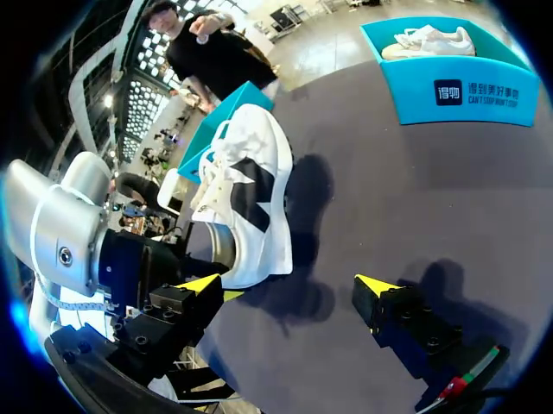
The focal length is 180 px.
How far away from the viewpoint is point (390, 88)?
30.9cm

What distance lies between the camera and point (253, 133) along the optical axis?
0.775ft

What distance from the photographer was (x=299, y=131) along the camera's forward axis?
1.477ft

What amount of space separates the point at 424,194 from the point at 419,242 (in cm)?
7.5

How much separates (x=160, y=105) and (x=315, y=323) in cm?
794.3

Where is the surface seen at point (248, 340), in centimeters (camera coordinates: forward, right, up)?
(31.9, -8.8, -28.2)

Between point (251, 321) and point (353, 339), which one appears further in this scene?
point (251, 321)

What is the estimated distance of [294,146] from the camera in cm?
43.9

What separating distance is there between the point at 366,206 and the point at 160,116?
303.40 inches

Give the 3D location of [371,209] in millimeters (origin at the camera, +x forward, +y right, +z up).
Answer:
(268, 133, 5)

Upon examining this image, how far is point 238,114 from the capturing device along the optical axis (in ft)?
0.816

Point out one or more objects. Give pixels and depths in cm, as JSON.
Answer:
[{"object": "shoe", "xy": [246, 198], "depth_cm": 21.9}]

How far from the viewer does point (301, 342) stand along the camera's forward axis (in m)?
0.254

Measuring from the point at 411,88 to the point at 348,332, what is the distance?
50.7cm

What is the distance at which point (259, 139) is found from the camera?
0.236m

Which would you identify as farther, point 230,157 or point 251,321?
point 251,321

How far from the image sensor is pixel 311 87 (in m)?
0.504

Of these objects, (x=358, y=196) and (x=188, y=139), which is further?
(x=188, y=139)
